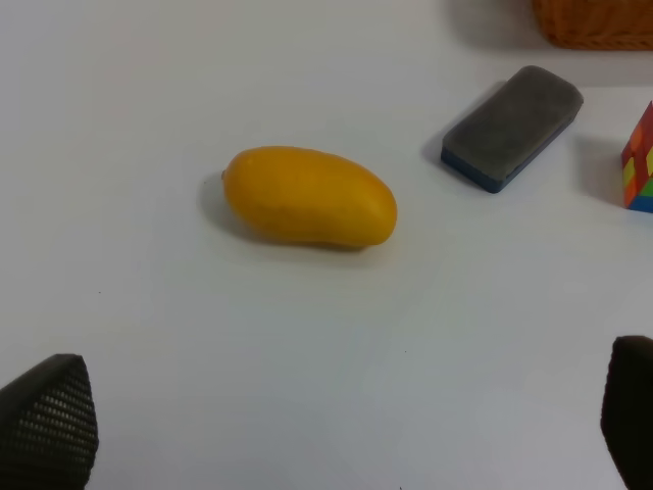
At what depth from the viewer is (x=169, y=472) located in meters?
0.235

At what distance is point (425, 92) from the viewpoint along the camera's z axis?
330 mm

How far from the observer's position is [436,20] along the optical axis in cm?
35.8

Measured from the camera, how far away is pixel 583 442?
23.6cm

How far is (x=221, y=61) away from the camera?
0.344m

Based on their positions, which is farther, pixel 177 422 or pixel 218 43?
pixel 218 43

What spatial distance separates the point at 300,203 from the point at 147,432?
10.9 cm

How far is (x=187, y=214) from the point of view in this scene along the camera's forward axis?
29.4cm

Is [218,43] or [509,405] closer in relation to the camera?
[509,405]

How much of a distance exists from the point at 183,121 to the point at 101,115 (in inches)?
1.70

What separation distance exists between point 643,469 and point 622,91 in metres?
0.267

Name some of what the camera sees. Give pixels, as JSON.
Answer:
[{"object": "cube", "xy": [639, 164]}, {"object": "eraser", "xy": [511, 128]}]

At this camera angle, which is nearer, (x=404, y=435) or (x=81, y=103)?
(x=404, y=435)

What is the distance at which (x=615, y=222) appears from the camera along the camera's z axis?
0.936 feet

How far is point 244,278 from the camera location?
276 mm

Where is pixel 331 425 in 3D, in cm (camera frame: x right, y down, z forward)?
(0.3, 6.9, 24.2)

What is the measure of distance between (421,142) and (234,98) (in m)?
0.103

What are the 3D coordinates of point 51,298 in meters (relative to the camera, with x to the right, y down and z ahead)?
(-0.120, 0.022, 0.273)
